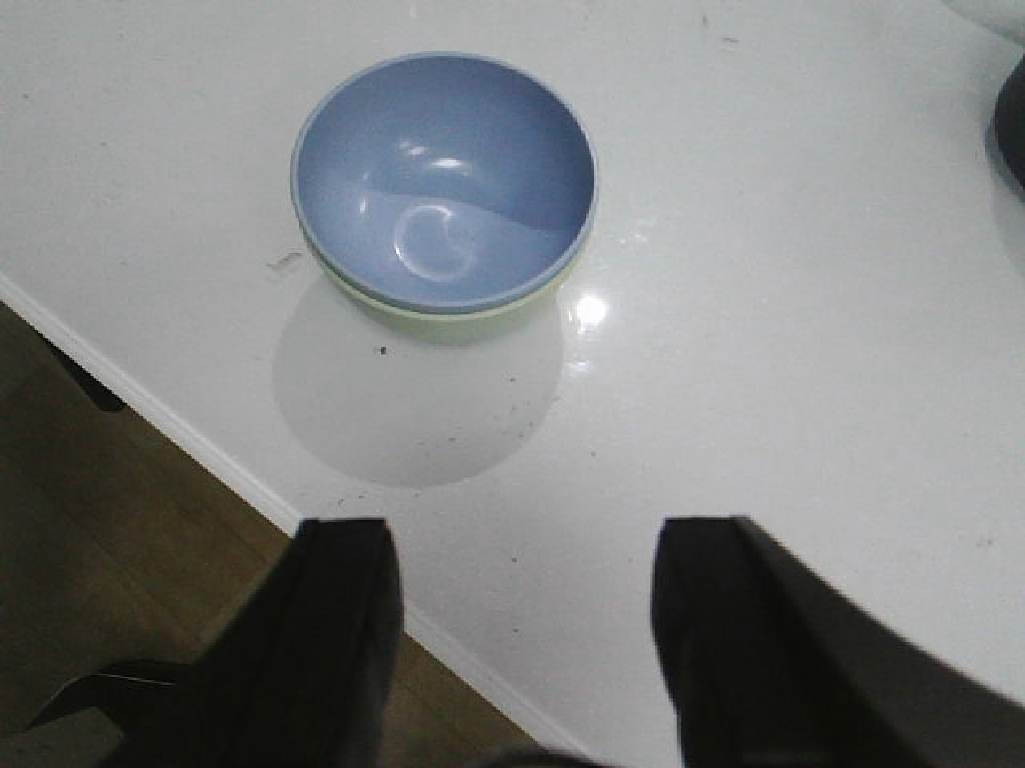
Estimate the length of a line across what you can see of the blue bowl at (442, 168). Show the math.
Real span ≈ 13.2 cm
Edge pixels: (292, 184), (594, 184)
Span in pixels = 594 - 292 = 302 px
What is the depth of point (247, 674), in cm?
8.1
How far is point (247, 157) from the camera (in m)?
0.441
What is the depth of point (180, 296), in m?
0.396
